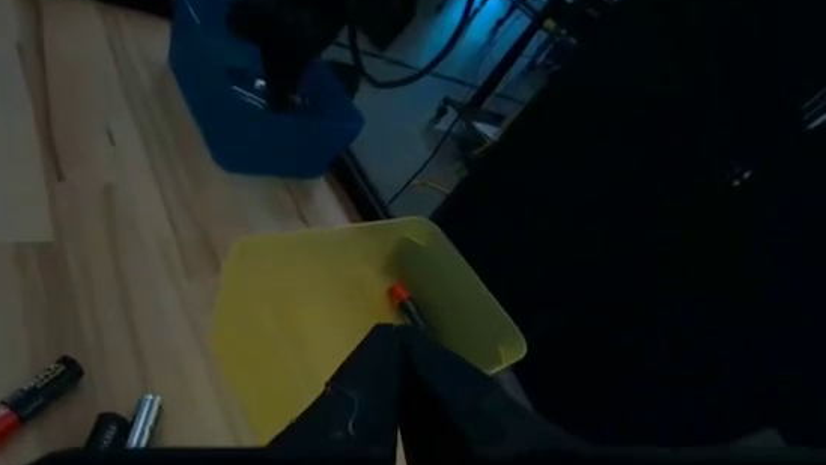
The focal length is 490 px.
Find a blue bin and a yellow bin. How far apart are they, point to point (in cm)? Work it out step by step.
Blue bin: pixel (262, 142), depth ≈ 38.5 cm
Yellow bin: pixel (306, 280), depth ≈ 36.2 cm
Offset across the image ≈ 11.4 cm
Depth offset = 38.5 - 36.2 = 2.3 cm
Straight-line distance = √(offset across the image² + depth offset²) = √(11.4² + 2.3²) = 11.6 cm
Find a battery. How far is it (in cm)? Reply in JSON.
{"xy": [29, 401], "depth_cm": 21.3}
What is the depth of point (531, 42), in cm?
278.9
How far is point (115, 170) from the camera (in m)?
0.339
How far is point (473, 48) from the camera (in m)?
3.495
